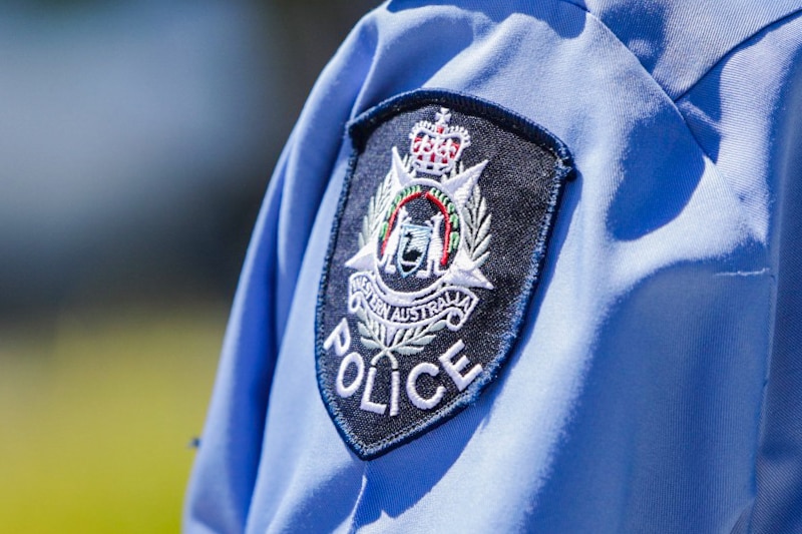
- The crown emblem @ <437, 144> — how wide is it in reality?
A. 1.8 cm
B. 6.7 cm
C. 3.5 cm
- A
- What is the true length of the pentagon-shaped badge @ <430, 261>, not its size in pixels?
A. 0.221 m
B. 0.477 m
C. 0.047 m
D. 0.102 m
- D
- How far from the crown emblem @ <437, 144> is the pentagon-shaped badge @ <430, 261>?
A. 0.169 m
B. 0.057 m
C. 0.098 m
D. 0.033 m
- D
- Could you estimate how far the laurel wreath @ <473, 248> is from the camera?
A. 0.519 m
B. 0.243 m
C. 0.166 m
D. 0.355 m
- D
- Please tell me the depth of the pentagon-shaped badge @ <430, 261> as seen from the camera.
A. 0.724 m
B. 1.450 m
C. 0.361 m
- C
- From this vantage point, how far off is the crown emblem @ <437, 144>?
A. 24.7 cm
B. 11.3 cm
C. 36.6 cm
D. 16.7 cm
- C
